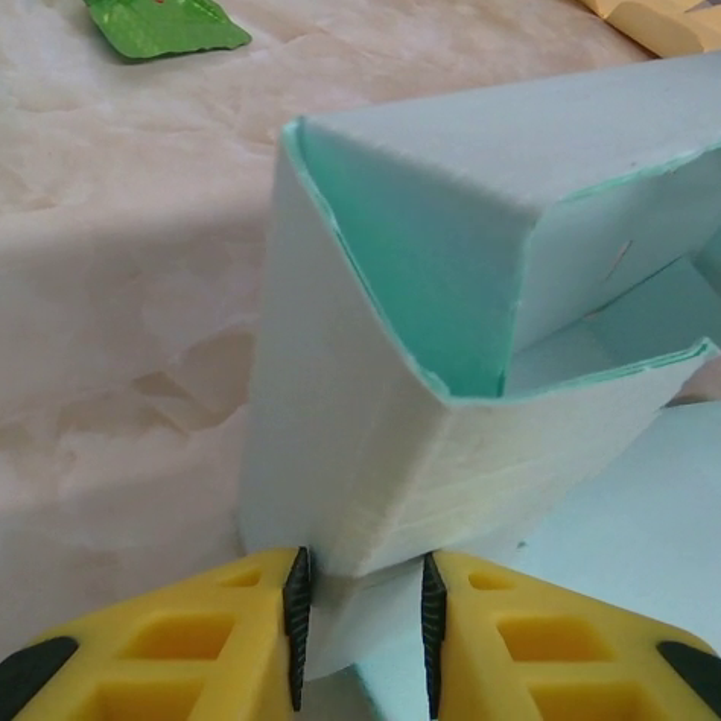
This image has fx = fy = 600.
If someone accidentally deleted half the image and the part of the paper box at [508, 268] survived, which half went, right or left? Left
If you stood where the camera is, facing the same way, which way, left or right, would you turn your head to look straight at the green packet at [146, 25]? Left
